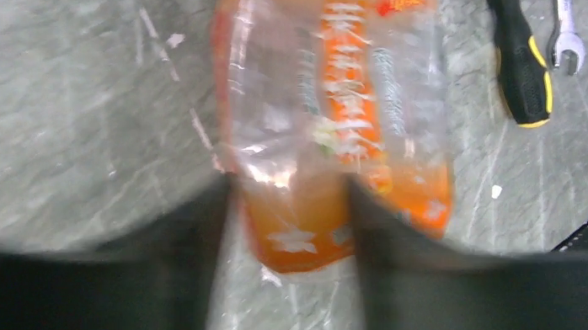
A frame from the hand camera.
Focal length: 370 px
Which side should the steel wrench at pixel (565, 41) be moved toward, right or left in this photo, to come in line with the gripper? Left.
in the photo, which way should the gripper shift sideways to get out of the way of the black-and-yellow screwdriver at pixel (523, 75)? Left.
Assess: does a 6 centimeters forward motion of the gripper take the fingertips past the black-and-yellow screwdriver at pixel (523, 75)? No.
